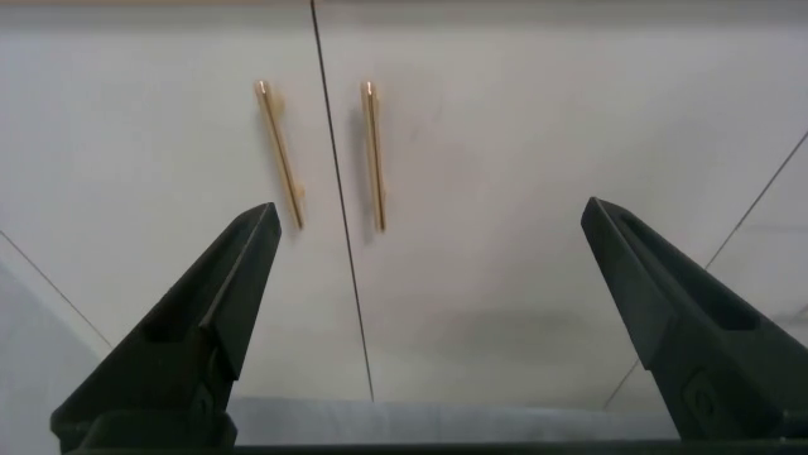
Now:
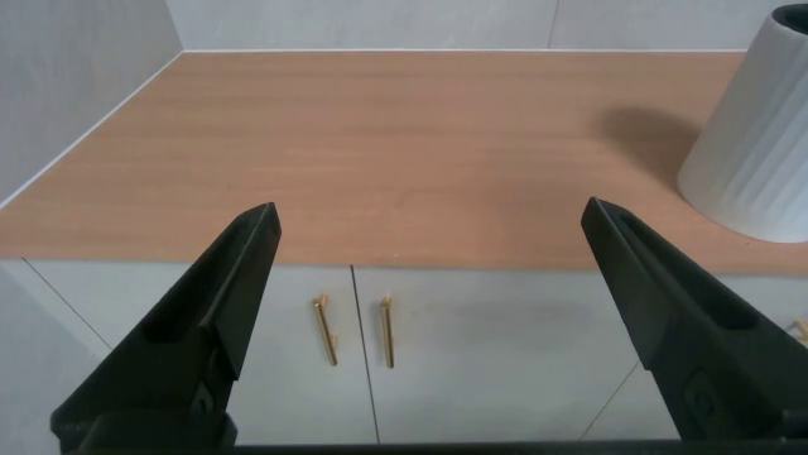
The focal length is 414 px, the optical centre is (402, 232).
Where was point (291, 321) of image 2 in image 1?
[231, 149]
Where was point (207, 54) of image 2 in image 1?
out of view
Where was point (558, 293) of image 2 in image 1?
[651, 70]
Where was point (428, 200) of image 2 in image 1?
out of view
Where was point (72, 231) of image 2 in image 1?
out of view
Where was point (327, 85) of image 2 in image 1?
out of view
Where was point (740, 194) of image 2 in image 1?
out of view
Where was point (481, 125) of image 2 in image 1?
out of view
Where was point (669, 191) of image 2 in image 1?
out of view
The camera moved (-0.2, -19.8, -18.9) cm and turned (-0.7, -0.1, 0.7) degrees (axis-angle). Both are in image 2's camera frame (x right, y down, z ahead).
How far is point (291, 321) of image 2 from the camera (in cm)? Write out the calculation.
In image 1: (231, 149)
Lens distortion: small
Corrected for the turn = (231, 149) rotated by (0.7, 0.1, -0.7) degrees = (230, 146)
Disparity in y = 146 − 321 = -175 px
Pixels from centre = 146 − 232 = -86 px
Depth = (focal length × move down − pixels from centre × move ahead) ÷ disparity = (414 × (-19.8) − (-86) × (-18.9)) ÷ (-175) = (-8197.2 − 1625.4) ÷ (-175) = -9822.6 ÷ (-175) = 56.1 cm
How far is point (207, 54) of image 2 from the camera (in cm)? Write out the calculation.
In image 1: out of view, so can't triangulate
Estimated depth ≈ 87.2 cm
